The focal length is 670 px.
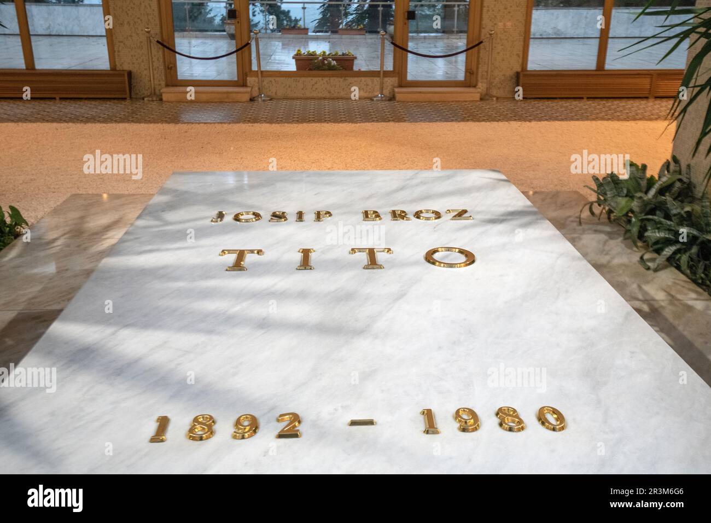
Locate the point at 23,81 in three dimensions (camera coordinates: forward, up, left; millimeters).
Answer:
(9867, 2650, 4900)

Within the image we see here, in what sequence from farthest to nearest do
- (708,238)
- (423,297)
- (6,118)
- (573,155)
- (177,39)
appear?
(177,39), (6,118), (573,155), (708,238), (423,297)

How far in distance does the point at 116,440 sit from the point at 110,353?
1.46 feet

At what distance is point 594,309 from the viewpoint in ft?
7.66

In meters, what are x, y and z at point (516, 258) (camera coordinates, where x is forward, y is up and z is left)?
(2.79, 0.01, -0.67)

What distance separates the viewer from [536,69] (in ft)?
34.4

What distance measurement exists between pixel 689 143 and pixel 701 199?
551 mm

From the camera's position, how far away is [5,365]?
2.92 metres

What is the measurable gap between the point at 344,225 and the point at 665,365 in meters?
1.56

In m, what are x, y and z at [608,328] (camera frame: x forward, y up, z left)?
(2.20, -0.22, -0.83)

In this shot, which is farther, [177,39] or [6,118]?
[177,39]

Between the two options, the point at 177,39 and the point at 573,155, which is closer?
the point at 573,155

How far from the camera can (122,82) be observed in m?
9.91

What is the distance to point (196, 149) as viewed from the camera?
6.95m

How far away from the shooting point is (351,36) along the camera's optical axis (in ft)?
34.0

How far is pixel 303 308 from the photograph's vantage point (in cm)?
232

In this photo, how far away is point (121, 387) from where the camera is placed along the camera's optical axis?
6.08ft

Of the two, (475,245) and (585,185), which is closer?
(475,245)

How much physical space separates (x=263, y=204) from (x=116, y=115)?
6214mm

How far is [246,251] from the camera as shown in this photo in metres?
2.82

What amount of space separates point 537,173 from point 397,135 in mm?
2016

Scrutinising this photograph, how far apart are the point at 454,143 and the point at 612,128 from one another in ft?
7.21

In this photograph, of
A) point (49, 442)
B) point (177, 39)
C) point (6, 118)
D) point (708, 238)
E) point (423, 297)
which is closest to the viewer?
point (49, 442)
